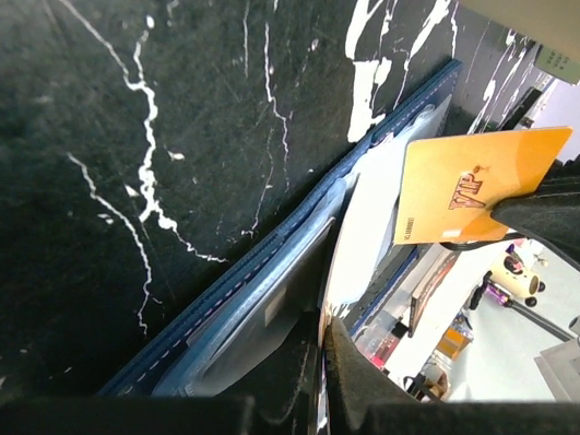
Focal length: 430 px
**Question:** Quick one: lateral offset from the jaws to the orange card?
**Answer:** Right 5.1 cm.

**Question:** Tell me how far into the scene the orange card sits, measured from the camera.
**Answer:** 16.1 cm.

